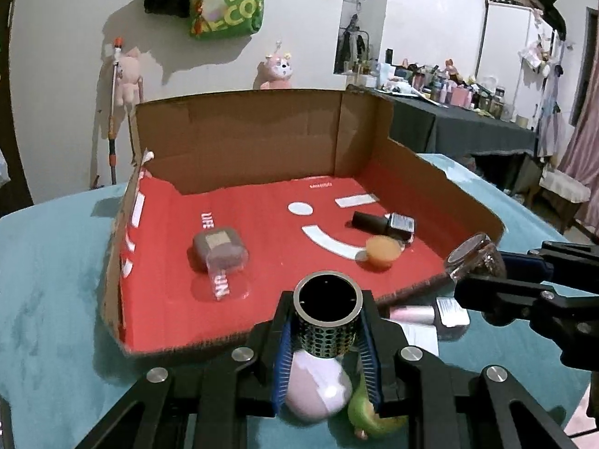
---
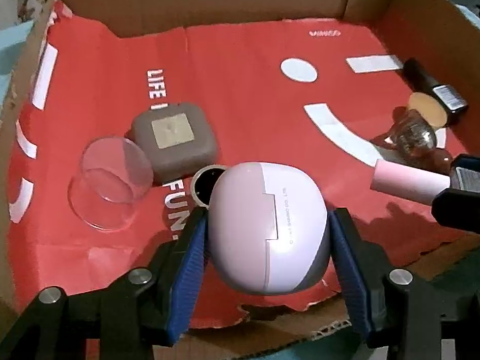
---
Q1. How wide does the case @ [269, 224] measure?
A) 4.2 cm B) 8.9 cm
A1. A

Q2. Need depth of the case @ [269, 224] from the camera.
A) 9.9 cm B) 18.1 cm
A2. A

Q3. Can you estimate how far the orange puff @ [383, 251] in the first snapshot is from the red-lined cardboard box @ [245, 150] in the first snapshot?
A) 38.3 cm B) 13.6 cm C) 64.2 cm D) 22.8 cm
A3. D

